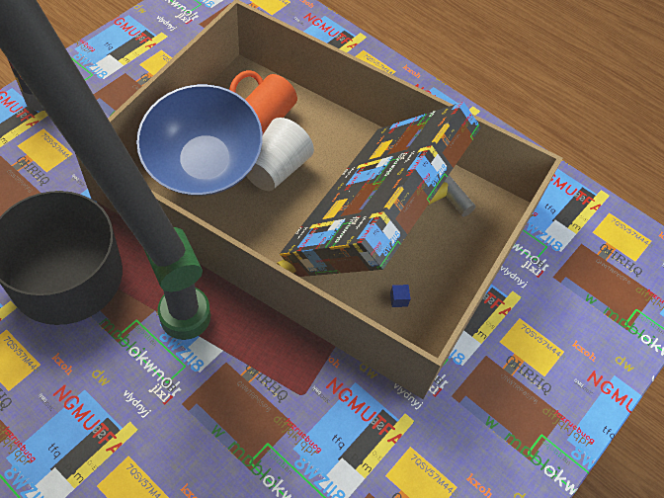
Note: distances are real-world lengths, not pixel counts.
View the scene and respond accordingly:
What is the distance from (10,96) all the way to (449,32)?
169.5 centimetres

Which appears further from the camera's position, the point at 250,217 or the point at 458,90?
the point at 458,90

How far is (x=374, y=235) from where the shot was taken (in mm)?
955

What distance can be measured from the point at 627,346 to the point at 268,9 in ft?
2.89

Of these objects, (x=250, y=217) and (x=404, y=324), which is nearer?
(x=404, y=324)

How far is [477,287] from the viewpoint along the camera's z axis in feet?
3.68

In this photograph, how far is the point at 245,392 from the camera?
3.316 ft

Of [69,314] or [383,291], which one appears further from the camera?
[383,291]

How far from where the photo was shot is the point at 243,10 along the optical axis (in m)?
1.25

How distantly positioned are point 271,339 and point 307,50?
1.632 ft

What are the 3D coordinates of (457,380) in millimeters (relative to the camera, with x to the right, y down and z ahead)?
(177, 185, 1043)

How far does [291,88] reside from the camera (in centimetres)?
123.2

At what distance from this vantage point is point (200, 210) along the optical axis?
115.8 centimetres

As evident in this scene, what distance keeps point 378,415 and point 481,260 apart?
302 millimetres

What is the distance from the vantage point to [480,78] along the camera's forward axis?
246.0 cm

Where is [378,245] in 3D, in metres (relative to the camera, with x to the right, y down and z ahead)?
(0.061, -0.004, 0.958)

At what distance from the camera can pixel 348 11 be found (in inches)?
101.86

